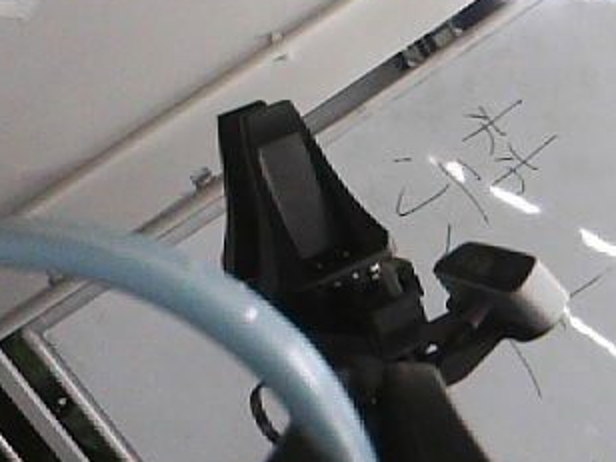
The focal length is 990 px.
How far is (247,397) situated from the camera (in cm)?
119.3

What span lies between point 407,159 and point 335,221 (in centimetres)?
74.8

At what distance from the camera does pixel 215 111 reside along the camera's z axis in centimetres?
141.3

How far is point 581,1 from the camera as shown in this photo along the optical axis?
1137 mm

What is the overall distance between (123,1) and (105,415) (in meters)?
0.57

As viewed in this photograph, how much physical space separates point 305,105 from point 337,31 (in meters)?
0.12

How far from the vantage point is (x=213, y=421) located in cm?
119.5

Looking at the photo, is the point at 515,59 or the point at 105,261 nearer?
the point at 105,261

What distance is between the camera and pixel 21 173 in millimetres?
1411

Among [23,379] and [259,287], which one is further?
[23,379]

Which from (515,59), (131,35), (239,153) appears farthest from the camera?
(131,35)

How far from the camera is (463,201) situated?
1164 mm

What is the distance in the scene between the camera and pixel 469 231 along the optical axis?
1.17 meters

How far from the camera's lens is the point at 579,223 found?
118.4 cm

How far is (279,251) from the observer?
406 mm

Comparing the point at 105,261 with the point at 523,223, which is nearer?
the point at 105,261

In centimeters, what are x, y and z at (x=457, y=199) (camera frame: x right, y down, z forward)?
(17.7, -3.7, 116.2)

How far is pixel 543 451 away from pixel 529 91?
0.45 m

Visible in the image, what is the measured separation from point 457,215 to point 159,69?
1.643ft

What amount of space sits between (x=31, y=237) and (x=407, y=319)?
1.132 ft

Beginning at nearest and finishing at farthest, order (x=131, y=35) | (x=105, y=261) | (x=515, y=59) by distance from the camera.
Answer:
(x=105, y=261) → (x=515, y=59) → (x=131, y=35)

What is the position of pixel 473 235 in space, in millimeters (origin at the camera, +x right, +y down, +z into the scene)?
(198, 6, 1171)

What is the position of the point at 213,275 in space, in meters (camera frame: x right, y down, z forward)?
(-0.008, 0.004, 0.090)
